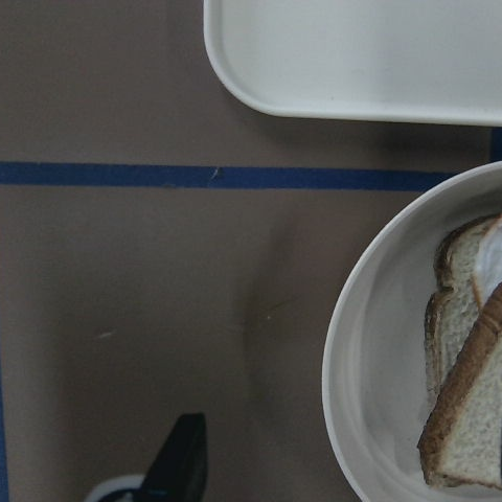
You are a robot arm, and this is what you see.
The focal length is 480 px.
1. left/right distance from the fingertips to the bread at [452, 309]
53 millimetres to the right
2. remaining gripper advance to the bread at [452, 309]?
around 71 millimetres
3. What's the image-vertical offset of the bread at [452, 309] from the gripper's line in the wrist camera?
23 millimetres up
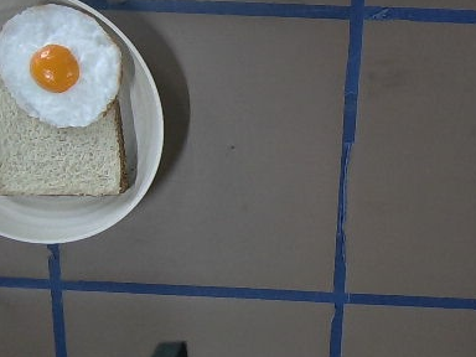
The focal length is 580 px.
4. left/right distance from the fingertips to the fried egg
199 millimetres to the left
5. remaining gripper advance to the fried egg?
around 268 millimetres
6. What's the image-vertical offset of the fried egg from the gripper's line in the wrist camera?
87 millimetres up
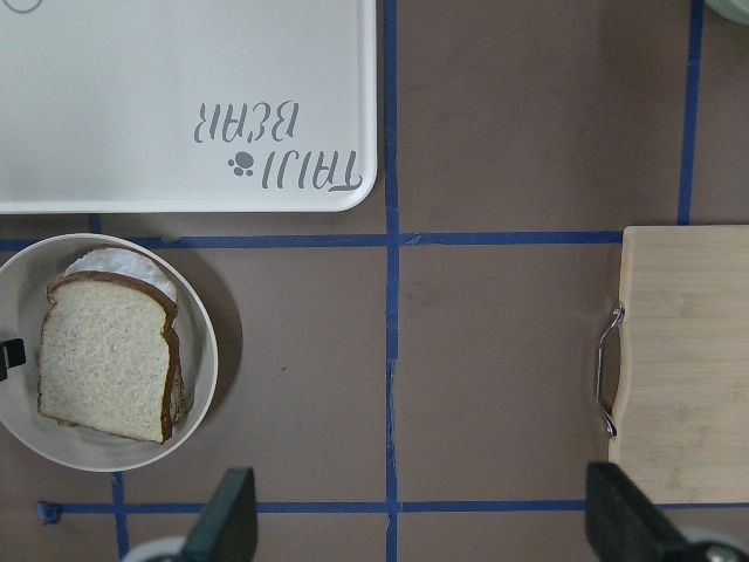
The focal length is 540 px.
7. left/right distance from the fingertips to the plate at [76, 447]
268 millimetres to the left
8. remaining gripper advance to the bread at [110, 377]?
around 263 millimetres
